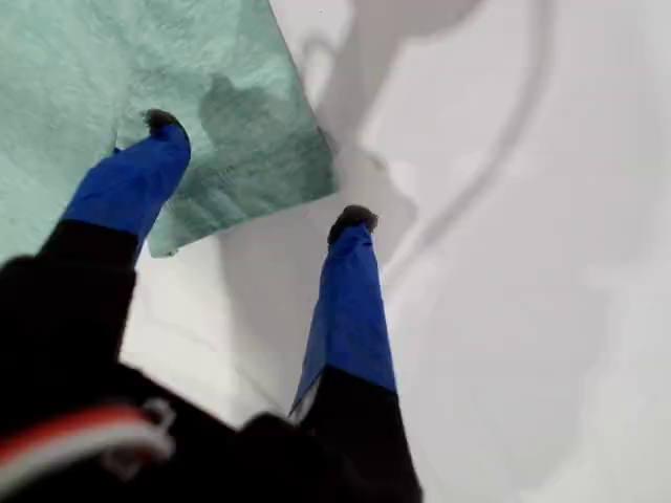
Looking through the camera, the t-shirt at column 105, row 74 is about 8.7 inches away.
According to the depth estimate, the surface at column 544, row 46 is 7.2 inches from the camera.
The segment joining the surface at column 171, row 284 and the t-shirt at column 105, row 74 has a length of 3.9 inches.
